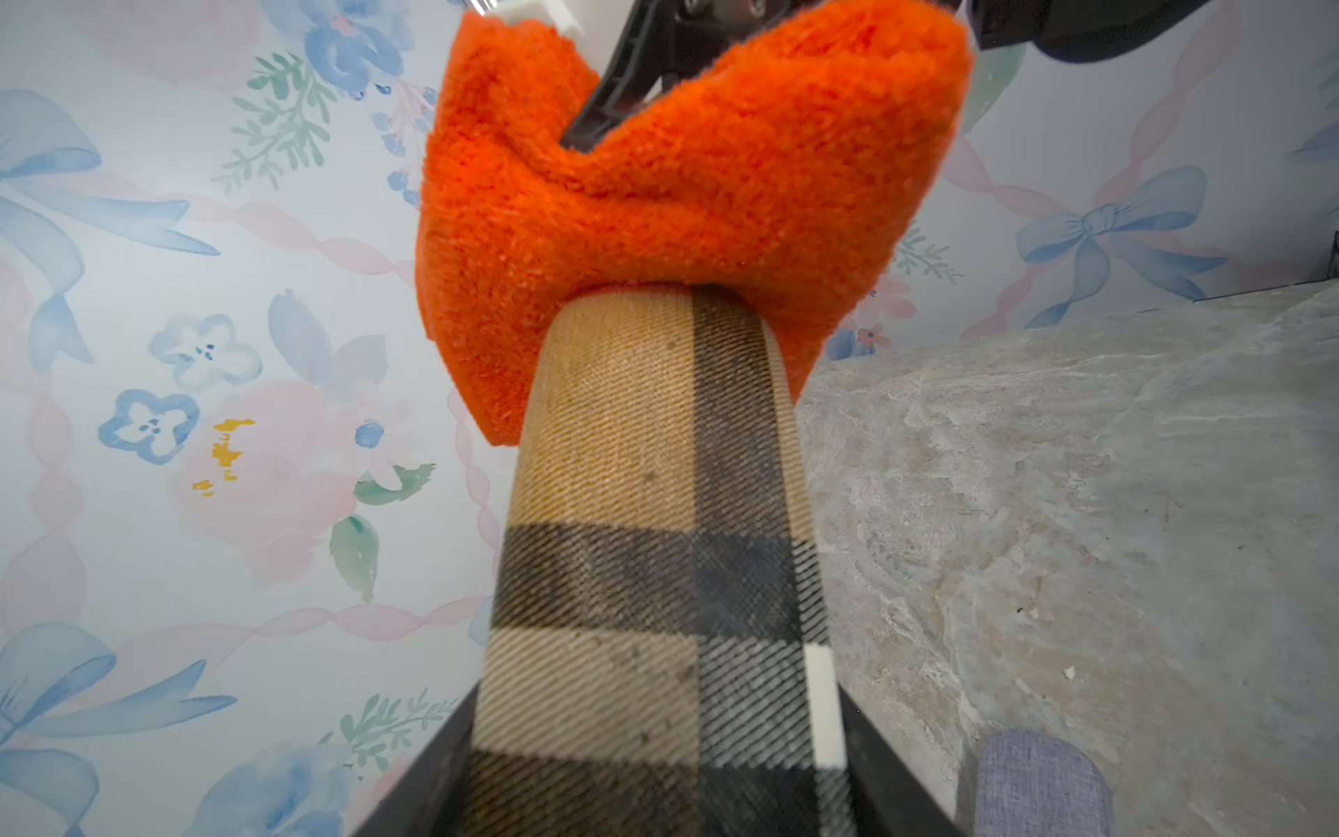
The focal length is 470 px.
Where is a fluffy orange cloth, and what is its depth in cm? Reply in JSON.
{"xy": [760, 184], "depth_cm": 8.9}
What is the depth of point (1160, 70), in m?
0.408
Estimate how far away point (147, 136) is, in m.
0.430
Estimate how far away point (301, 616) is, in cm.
47.5
